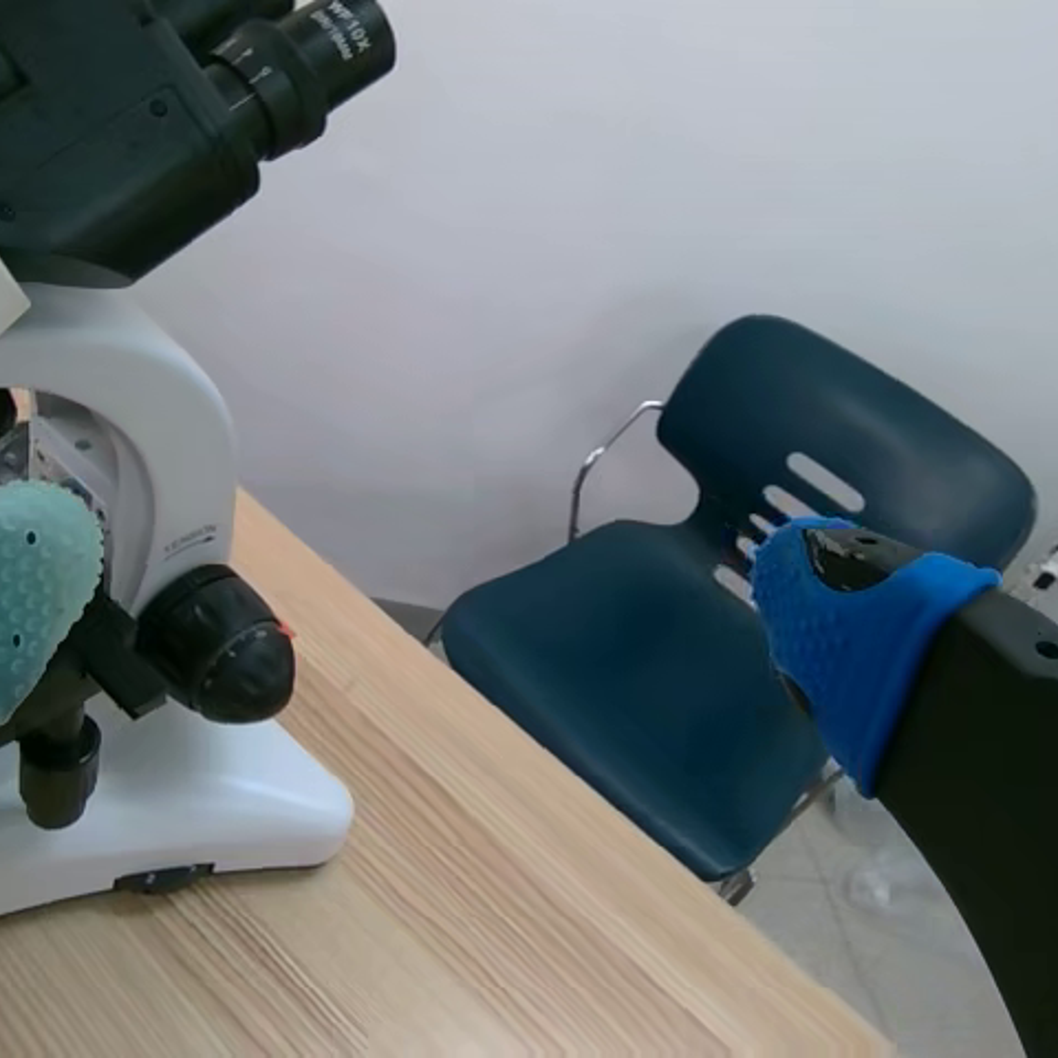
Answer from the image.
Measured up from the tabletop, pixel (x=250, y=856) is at 25 millimeters.
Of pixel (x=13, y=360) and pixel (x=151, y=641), pixel (x=151, y=641) is lower.
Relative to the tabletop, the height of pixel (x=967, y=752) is 363 millimeters.
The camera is 413 millimeters above the tabletop.
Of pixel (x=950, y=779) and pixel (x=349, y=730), pixel (x=950, y=779) is higher.
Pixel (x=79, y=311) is 274 millimeters above the tabletop.
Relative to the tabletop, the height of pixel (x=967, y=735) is 364 millimeters.
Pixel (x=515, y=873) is 0 millimeters above the tabletop.
